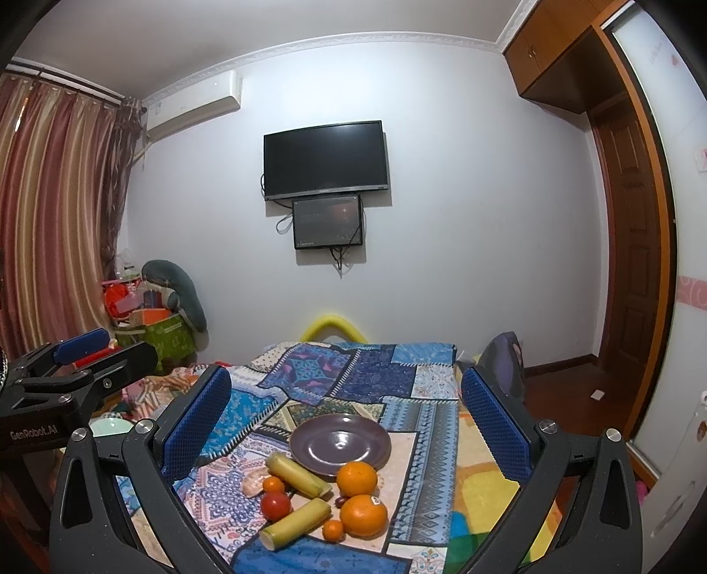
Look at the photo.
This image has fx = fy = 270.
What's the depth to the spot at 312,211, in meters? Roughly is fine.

The spot at 312,211 sits about 1.5 m away.

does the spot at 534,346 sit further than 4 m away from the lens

No

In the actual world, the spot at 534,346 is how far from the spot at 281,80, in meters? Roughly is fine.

That's roughly 2.6 m.

